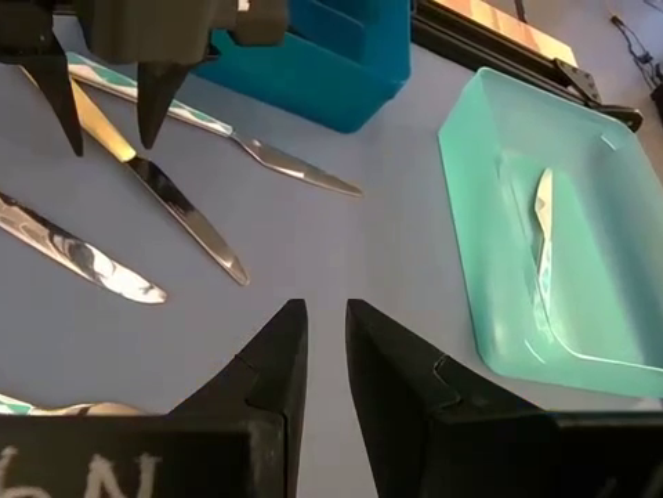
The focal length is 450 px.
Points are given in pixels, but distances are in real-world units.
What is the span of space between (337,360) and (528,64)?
493 mm

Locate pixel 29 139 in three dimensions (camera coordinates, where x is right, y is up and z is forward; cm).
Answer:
(-18.0, 6.6, 25.2)

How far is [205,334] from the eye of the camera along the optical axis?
24.2 cm

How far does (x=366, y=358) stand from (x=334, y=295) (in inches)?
8.01

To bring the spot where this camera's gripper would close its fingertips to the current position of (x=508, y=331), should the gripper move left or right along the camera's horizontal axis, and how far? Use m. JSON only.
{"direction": "right", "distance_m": 0.110}

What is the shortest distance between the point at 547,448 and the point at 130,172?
279 millimetres

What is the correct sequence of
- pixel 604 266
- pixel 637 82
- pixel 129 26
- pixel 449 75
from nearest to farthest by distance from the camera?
pixel 129 26
pixel 604 266
pixel 449 75
pixel 637 82

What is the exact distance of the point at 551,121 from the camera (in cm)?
44.1

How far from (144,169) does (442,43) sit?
38.5cm

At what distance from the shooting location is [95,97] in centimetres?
28.8

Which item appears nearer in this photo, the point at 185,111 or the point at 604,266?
the point at 185,111

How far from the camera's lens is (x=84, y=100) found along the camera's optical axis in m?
0.27

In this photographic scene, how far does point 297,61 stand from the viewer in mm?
318

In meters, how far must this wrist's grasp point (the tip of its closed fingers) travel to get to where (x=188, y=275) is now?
0.17

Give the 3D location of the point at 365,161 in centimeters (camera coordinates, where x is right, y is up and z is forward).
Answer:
(2.7, 7.2, 37.1)

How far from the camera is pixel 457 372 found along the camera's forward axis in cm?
7.2

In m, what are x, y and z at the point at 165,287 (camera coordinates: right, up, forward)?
(-0.093, -0.021, 0.245)

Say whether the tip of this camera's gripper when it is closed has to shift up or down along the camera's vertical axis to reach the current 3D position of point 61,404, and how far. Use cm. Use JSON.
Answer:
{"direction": "down", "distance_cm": 5.4}

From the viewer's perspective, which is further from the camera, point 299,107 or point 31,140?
point 299,107

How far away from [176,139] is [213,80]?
7.0cm

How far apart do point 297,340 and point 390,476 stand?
28 millimetres

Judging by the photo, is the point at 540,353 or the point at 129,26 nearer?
the point at 129,26

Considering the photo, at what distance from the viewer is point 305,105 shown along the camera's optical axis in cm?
35.4

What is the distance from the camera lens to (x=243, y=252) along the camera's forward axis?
278 millimetres

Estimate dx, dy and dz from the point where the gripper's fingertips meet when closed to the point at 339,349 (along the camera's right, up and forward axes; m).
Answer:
(0.003, -0.043, 0.164)

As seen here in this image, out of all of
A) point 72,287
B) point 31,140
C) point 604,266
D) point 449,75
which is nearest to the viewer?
point 72,287

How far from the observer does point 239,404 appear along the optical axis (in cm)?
6.0
